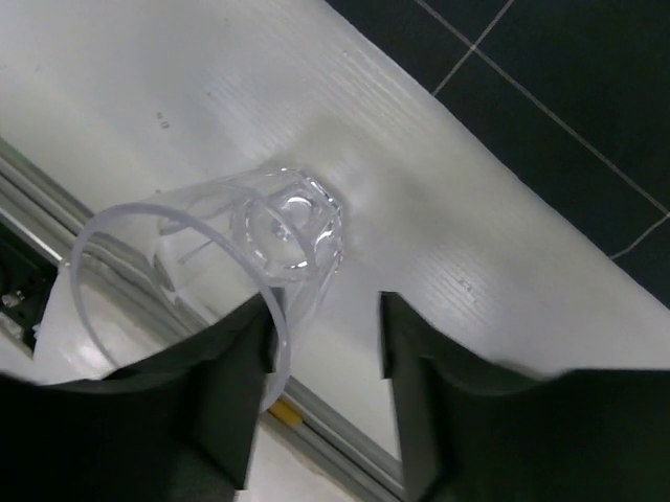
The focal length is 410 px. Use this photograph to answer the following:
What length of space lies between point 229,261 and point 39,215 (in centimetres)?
14.7

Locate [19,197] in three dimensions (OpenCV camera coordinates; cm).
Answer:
(-21.1, -3.3, 26.4)

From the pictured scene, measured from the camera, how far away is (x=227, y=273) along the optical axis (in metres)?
0.229

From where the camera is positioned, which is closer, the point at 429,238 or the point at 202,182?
the point at 429,238

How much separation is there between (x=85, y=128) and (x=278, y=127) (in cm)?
11.8

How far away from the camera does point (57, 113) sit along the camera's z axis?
22.5cm

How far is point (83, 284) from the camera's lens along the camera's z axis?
0.270 m

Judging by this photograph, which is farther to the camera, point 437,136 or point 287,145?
point 287,145

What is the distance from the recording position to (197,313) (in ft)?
0.827

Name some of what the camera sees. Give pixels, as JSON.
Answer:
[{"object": "clear faceted drinking glass", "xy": [285, 232]}]

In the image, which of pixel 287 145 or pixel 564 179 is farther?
pixel 287 145

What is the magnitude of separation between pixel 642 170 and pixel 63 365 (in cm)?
38.6

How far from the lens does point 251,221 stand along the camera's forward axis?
20.4 cm

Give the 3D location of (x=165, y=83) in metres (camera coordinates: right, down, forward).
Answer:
(-0.086, -0.080, 0.197)

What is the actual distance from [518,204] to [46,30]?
24.4cm

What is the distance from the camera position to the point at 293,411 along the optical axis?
0.875ft

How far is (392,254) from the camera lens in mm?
197

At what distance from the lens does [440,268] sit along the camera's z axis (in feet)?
0.631
